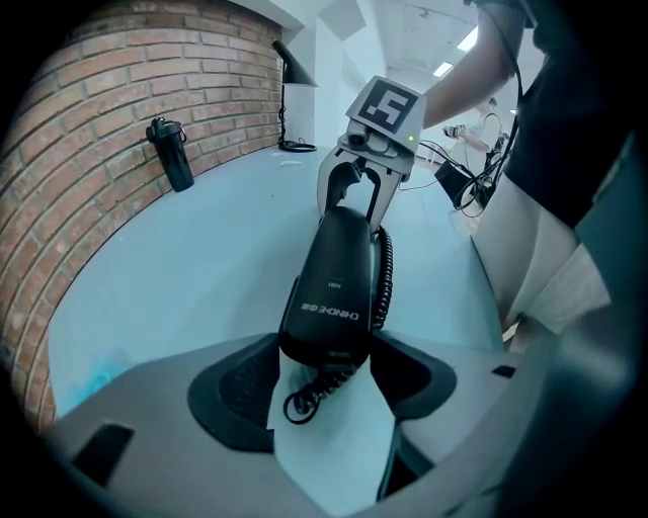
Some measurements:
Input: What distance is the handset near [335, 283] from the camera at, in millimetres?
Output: 106
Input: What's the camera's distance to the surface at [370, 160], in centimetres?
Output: 17.9
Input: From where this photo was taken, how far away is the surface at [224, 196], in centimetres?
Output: 28.5
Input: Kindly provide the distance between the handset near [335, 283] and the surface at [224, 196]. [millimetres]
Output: 322
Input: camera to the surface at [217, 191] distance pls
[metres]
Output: 0.304
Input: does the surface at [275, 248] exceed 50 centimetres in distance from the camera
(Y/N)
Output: N.
